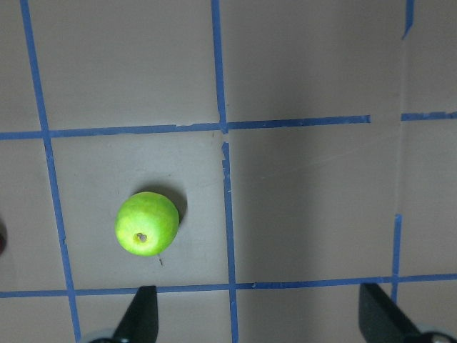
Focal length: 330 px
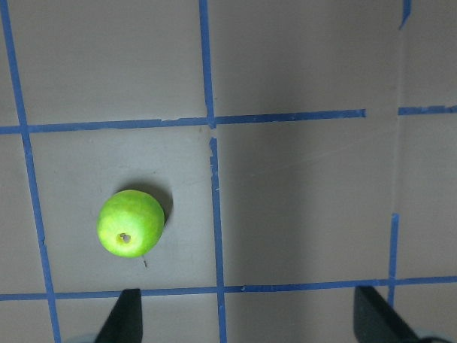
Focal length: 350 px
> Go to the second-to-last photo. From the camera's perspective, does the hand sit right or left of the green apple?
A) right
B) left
A
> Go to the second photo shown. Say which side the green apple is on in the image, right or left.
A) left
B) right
A
